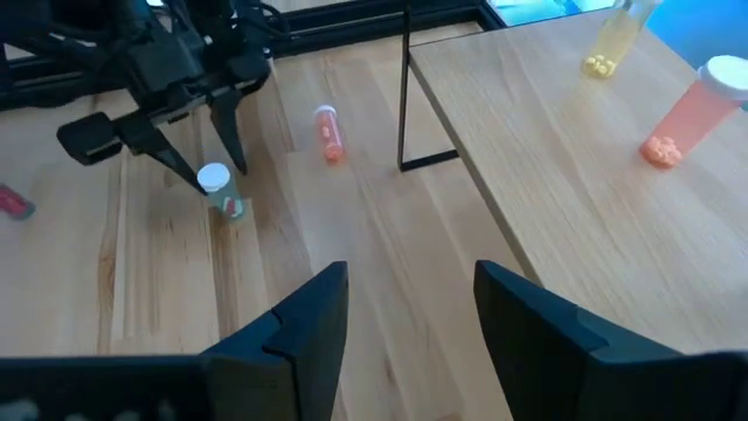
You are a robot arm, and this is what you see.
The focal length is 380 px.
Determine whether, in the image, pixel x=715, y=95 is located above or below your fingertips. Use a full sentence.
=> Pixel x=715, y=95 appears above the fingertips in the image.
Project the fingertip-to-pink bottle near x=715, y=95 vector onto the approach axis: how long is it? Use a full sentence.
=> To be level with the pink bottle near x=715, y=95, the gripper must still advance 3.9 inches.
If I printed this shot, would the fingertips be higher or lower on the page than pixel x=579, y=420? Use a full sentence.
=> The fingertips are higher in the shot.
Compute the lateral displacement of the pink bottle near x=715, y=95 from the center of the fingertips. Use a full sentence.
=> The lateral move that lines the hand up with the pink bottle near x=715, y=95 is 6.1 inches to the right.
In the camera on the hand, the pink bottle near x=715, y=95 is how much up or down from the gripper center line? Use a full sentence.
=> According to the wrist camera, the pink bottle near x=715, y=95 sits relative to the claw's center line at 1.7 inches up.
